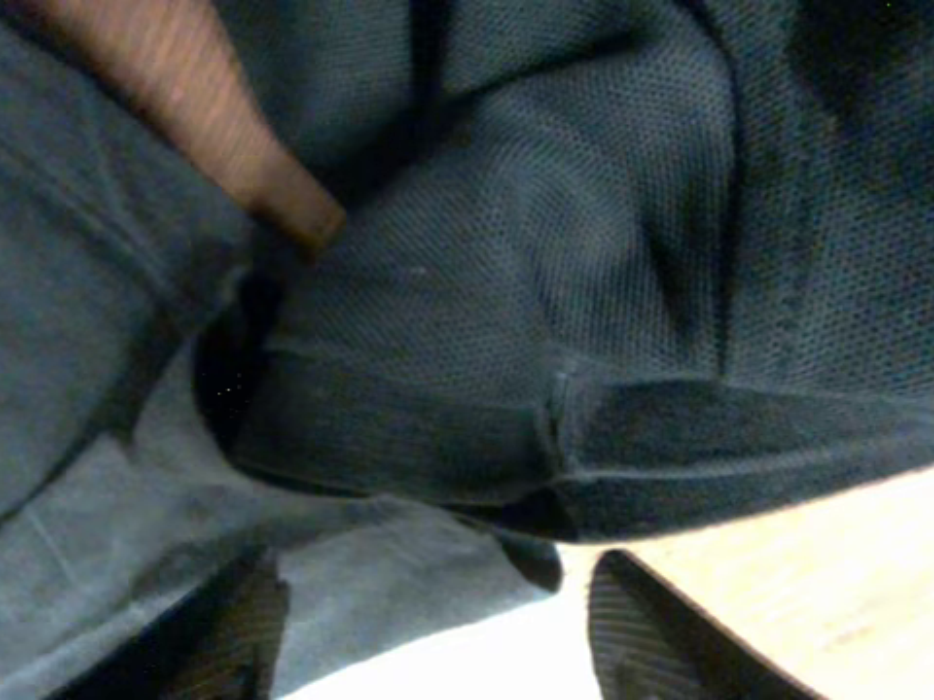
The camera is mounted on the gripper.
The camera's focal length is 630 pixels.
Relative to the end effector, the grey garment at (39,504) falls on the left.
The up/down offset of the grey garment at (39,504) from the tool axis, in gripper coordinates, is 1.1 inches down.
